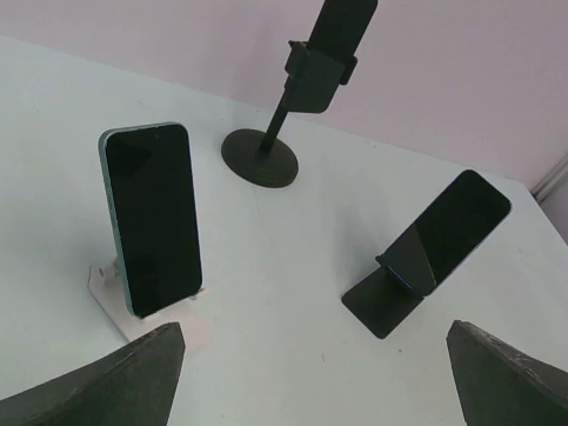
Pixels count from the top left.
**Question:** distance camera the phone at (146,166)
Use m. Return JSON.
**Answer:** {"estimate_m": 0.331}

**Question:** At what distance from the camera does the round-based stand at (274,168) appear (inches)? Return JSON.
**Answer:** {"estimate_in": 25.0}

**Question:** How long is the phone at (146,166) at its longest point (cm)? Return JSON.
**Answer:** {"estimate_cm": 14.4}

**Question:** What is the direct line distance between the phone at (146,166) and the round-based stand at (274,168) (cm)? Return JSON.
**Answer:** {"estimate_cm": 31.8}

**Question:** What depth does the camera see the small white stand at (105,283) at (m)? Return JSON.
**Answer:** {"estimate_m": 0.424}

